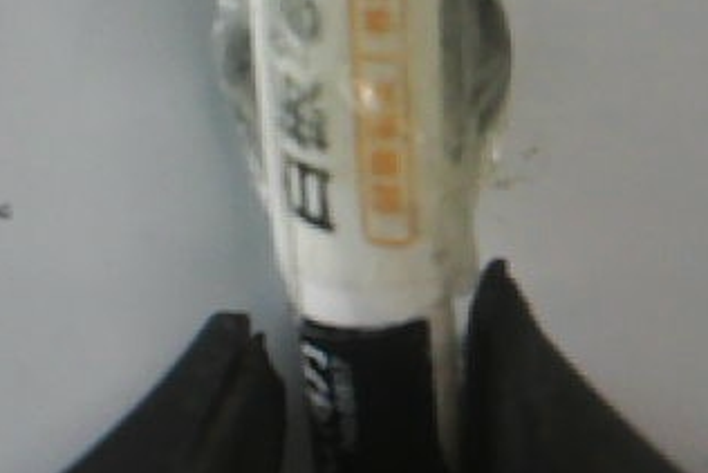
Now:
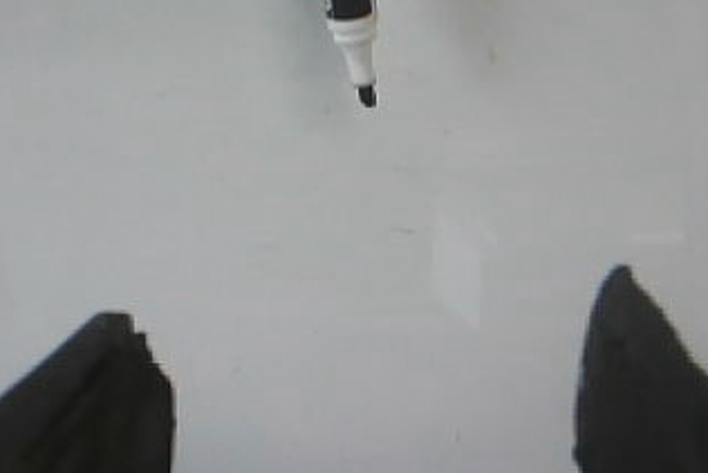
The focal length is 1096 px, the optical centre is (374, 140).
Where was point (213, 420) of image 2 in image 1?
out of view
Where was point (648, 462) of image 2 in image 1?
on the gripper
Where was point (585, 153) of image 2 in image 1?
out of view
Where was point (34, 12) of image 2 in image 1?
out of view
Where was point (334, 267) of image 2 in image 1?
out of view
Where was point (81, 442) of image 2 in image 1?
on the gripper
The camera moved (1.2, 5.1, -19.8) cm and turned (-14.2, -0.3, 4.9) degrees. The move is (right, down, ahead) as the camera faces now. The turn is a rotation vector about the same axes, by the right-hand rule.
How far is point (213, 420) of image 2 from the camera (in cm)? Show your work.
Match in image 1: out of view, so can't triangulate
Estimated depth ≈ 41.5 cm
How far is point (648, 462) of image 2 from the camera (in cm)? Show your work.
Match in image 1: it moves with the camera, so can't triangulate
Estimated depth ≈ 9.8 cm
